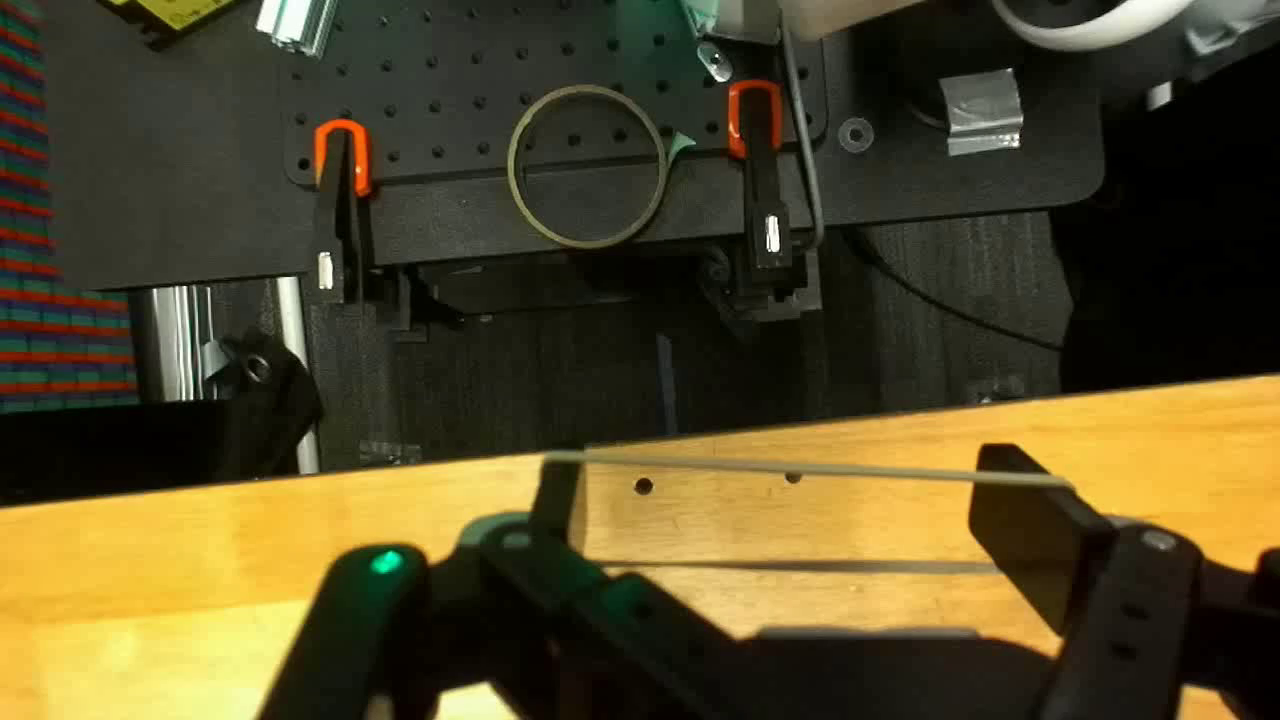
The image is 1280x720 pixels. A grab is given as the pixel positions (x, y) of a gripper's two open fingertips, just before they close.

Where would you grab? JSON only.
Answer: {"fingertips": [[298, 240], [389, 228]]}

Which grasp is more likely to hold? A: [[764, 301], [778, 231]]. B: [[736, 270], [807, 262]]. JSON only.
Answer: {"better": "B", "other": "finger_hits_object"}

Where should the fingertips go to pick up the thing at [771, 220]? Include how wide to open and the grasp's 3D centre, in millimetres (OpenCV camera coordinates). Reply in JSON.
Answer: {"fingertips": [[727, 227], [805, 215]], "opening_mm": 46, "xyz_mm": [73, -85, 435]}

